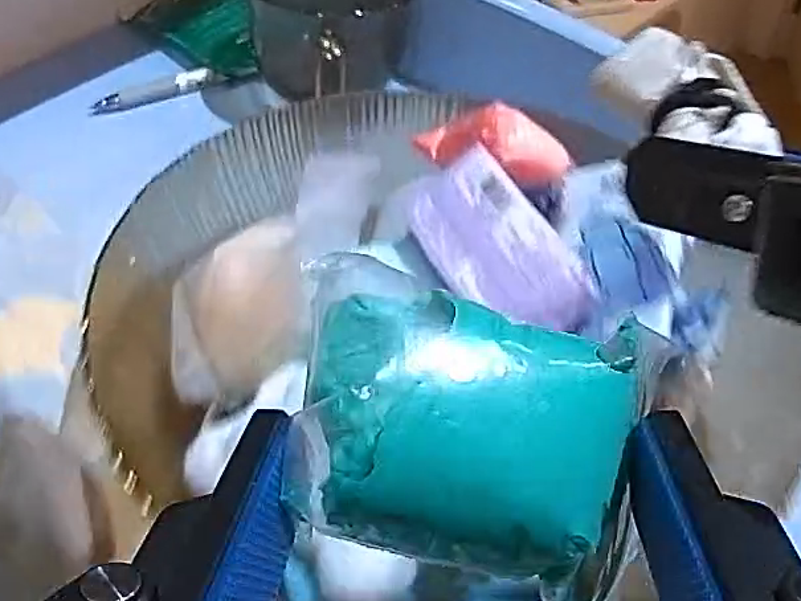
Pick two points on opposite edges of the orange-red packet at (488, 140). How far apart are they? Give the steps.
Real size ≈ 6.0 cm
Edge pixels: (441, 126), (574, 165)
Size in the image = √((574 − 441)² + (165 − 126)²) = 139 px
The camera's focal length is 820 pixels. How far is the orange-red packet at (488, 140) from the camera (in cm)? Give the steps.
Depth = focal length × real size / size in the image = 820 × 6.0 / 139 = 35.4 cm
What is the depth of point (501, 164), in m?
0.31
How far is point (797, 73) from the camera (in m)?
2.24
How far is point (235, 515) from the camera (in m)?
0.09
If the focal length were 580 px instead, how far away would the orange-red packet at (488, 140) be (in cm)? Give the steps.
Depth = focal length × real size / size in the image = 580 × 6.0 / 139 = 25.0 cm
